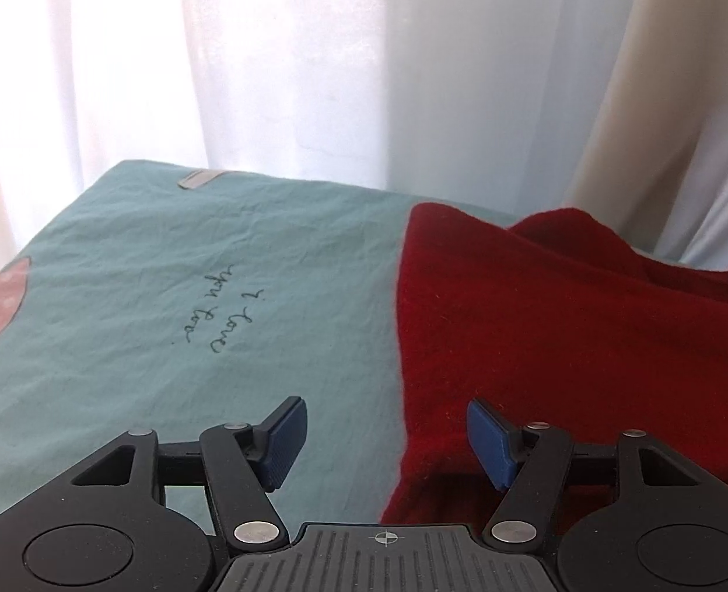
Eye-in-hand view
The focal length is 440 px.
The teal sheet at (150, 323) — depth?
Its depth is about 11.2 inches.
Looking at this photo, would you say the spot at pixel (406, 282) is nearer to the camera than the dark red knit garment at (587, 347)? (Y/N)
N
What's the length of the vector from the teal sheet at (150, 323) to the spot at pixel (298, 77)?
Roughly 10.7 inches.
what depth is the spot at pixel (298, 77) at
Somewhere near 15.5 inches.
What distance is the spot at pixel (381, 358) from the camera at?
The depth is 10.4 inches.
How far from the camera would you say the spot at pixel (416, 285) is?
Looks like 10.6 inches.
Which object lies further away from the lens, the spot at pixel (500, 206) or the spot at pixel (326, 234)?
The spot at pixel (500, 206) is the farther one.
